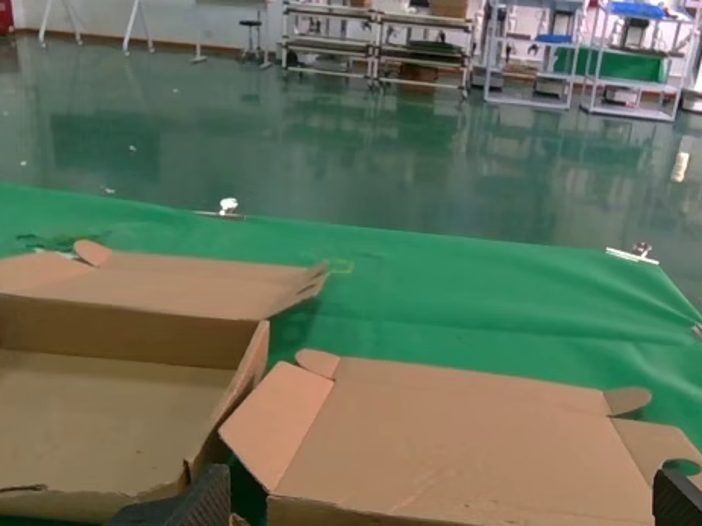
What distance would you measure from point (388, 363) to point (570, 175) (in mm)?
4075

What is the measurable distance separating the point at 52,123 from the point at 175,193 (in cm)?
168.9

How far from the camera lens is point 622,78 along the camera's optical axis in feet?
19.292

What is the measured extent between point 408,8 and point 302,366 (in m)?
6.510

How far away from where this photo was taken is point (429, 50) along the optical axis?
638.7 centimetres

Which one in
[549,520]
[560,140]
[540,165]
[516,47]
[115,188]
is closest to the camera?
[549,520]

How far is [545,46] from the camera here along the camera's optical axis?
6084 mm

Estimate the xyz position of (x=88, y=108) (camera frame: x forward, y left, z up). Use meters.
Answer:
(4.791, 2.054, 1.222)

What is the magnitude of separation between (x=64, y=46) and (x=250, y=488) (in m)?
7.652

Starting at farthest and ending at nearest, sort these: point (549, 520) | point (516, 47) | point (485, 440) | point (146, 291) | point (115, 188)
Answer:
point (516, 47), point (115, 188), point (146, 291), point (485, 440), point (549, 520)

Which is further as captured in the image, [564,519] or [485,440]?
[485,440]

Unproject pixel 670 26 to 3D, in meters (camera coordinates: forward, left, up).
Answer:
(5.795, -3.354, 2.483)

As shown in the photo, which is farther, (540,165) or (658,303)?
(540,165)

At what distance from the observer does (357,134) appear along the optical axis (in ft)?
15.699

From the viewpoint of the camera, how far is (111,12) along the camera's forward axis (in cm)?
670.0

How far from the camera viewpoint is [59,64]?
6.030 metres

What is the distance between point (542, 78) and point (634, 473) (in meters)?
6.481

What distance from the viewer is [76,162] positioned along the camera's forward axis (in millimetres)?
3615

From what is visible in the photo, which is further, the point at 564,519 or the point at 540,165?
the point at 540,165

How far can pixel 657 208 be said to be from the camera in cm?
370.9

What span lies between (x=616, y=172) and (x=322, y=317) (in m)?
4.335

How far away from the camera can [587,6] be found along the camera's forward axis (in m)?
5.953

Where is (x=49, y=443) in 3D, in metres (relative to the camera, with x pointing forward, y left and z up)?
(0.443, 0.211, -0.126)
